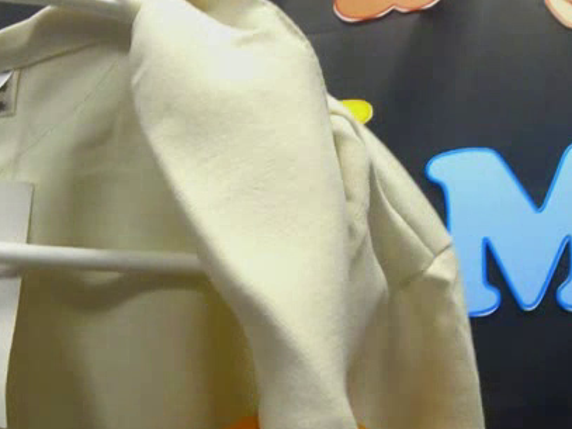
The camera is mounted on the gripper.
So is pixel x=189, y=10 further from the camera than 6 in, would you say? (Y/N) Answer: N
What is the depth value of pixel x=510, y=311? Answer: Around 56.5 cm.
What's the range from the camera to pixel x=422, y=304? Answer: Its depth is about 13.7 cm.
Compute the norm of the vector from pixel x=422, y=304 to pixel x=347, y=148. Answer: roughly 6.1 cm
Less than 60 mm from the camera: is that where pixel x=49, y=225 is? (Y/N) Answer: N
